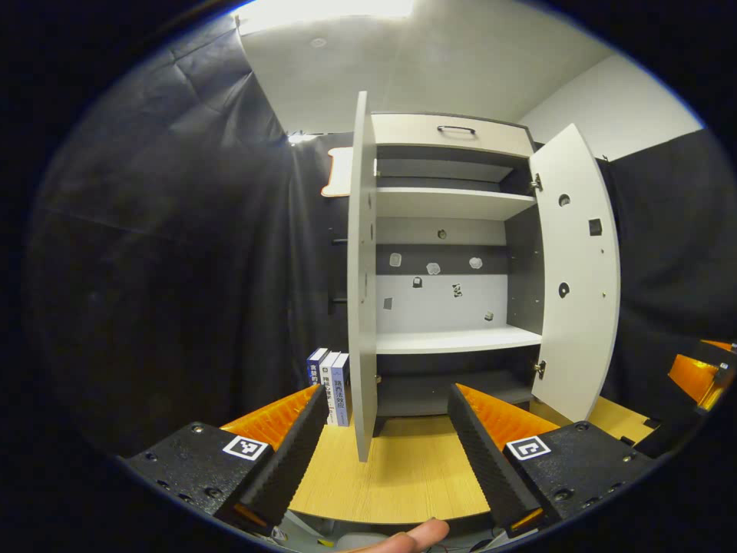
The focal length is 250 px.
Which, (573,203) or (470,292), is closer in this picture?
(573,203)

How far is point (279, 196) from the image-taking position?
0.937 m

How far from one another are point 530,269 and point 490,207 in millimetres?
226

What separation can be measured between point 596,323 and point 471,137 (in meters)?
0.575

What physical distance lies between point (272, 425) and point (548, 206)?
2.104 ft

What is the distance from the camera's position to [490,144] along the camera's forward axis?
497 millimetres

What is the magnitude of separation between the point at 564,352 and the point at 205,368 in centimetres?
97.1

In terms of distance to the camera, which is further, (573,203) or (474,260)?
(474,260)

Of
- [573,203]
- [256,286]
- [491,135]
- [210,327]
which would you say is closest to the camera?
[573,203]

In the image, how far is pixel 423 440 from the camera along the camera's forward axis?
526mm

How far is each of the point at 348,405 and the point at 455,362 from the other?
42.1cm

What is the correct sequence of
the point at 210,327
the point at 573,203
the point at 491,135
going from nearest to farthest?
the point at 573,203 → the point at 491,135 → the point at 210,327

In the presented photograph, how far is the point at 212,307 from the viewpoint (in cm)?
67.2

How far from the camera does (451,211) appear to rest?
0.663 meters

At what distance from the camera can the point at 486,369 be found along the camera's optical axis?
788 mm

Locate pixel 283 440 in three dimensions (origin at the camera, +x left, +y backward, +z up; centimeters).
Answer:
(3.9, -7.9, -8.0)

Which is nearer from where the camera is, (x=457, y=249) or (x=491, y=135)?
(x=491, y=135)

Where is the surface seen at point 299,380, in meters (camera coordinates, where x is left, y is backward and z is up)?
(0.314, -0.962, -0.514)

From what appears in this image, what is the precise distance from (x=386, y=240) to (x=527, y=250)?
42.3cm

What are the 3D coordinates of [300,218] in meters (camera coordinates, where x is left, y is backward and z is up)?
(0.279, -0.948, 0.266)

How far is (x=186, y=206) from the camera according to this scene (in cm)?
51.6

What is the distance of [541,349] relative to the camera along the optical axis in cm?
48.4

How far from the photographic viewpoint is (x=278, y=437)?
0.084m
